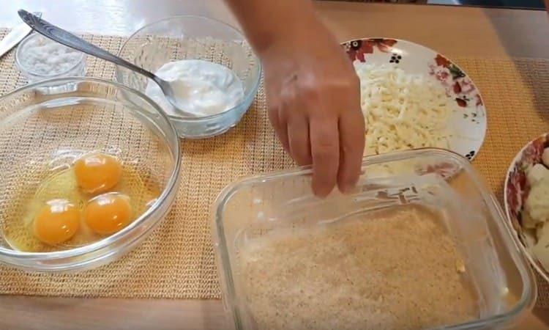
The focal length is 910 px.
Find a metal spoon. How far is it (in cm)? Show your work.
Location: (95, 52)
Endpoints: (17, 11), (195, 115)
Span in the image = √((195 - 17)² + (115 - 11)²) = 206 px
Physical span ≈ 17.9 cm
Depth = focal length × physical span / span in the image = 910 × 17.9 / 206 = 79.1 cm
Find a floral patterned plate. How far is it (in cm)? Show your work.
Location: (440, 72)
Endpoints: (365, 38), (485, 129)
Span in the image = √((485 - 365)² + (129 - 38)²) = 151 px
Physical span ≈ 14.1 cm
Depth = focal length × physical span / span in the image = 910 × 14.1 / 151 = 85.0 cm
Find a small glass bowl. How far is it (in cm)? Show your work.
Location: (194, 48)
Endpoints: (134, 33), (254, 94)
Span in the image = √((254 - 134)² + (94 - 33)²) = 135 px
Physical span ≈ 12.7 cm
Depth = focal length × physical span / span in the image = 910 × 12.7 / 135 = 85.6 cm
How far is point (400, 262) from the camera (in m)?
0.723
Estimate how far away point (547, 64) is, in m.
0.889
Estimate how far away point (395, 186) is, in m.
0.760
